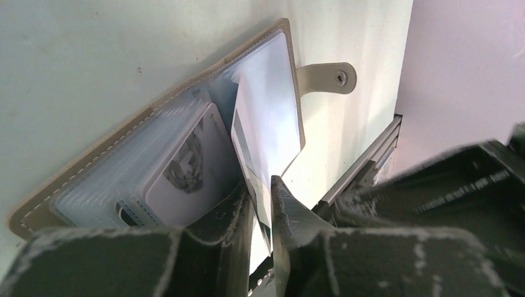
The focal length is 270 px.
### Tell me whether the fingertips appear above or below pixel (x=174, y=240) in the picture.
Above

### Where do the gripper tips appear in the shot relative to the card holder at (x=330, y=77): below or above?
Below

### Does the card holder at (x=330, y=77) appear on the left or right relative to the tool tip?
Right

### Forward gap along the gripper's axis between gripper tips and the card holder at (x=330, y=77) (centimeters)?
7.2 centimeters

